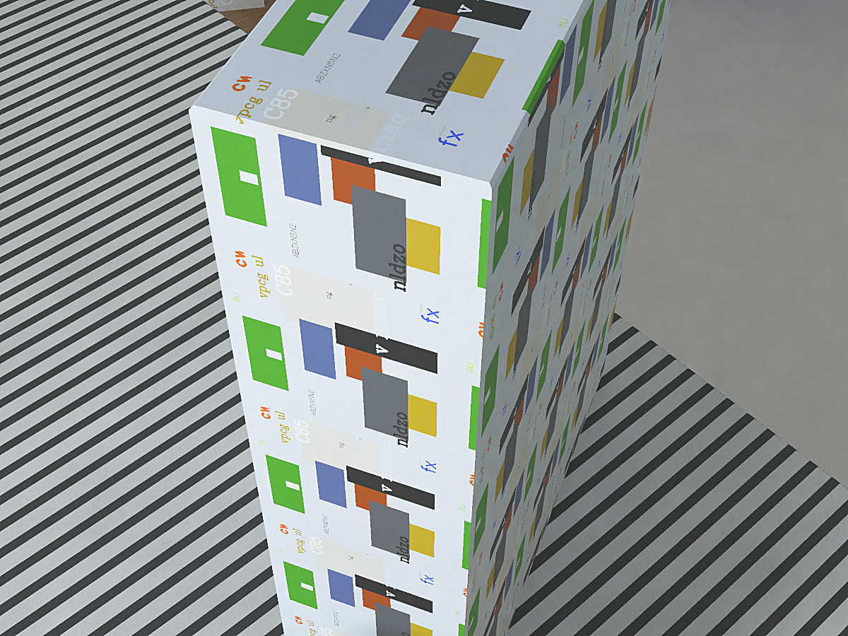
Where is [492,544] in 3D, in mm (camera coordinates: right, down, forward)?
(20, 65, 346)

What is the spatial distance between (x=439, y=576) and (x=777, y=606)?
198 millimetres

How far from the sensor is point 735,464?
507 millimetres

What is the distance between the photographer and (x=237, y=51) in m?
0.237

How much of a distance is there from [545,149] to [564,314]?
0.110 metres

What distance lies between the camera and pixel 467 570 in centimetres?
31.4

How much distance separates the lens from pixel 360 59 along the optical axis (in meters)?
0.235

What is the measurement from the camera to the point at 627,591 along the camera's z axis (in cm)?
46.8

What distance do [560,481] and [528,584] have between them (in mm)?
44

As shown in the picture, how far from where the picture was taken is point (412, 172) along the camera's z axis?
21.7 centimetres

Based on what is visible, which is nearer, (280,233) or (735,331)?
(280,233)

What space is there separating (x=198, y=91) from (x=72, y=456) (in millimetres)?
244

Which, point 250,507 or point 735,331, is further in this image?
point 735,331

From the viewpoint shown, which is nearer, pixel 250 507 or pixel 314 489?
pixel 314 489

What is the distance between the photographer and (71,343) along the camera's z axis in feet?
1.800

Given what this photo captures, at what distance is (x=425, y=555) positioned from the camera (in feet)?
1.038

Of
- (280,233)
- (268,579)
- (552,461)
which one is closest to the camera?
(280,233)

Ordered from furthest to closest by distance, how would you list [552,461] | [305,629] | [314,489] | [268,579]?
1. [268,579]
2. [552,461]
3. [305,629]
4. [314,489]

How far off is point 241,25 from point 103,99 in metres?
0.682

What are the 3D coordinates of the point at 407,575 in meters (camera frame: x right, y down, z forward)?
(-0.005, 0.070, 0.328)

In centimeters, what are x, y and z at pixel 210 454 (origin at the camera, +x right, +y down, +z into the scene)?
(-9.0, 5.7, 50.9)

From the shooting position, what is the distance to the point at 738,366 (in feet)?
4.601

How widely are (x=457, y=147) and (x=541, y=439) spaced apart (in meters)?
0.185
